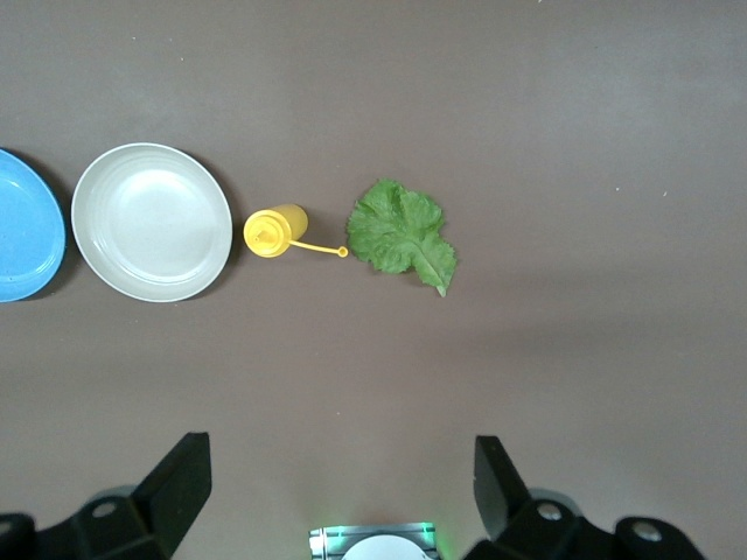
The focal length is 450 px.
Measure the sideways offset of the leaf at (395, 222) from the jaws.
4 cm right

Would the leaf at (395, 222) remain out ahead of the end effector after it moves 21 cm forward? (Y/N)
Y

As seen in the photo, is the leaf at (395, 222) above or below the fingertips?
above

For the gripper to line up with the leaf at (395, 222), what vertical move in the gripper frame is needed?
9 cm up

